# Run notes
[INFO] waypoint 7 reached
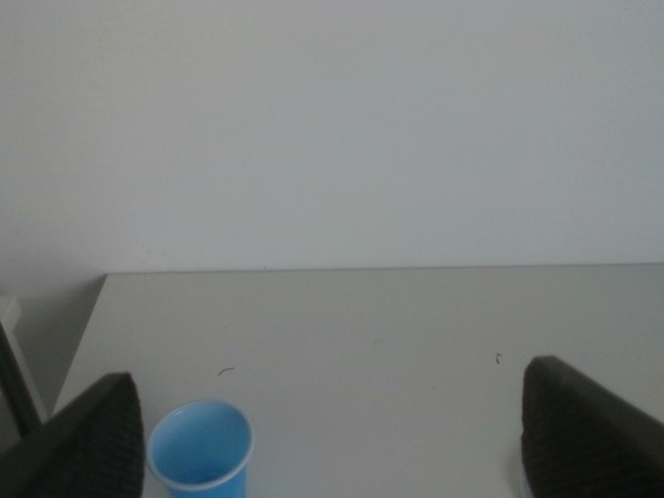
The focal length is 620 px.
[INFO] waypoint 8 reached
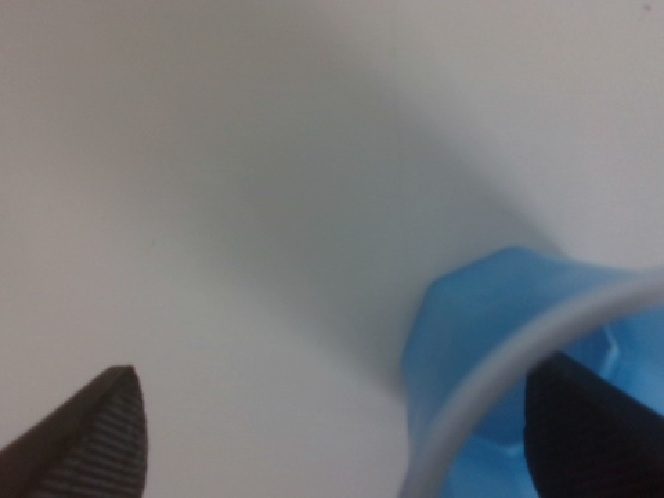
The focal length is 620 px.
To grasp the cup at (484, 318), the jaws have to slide right.
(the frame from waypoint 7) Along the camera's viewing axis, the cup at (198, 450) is 18.3 inches out.
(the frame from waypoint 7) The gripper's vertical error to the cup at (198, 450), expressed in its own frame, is 9.4 inches down.
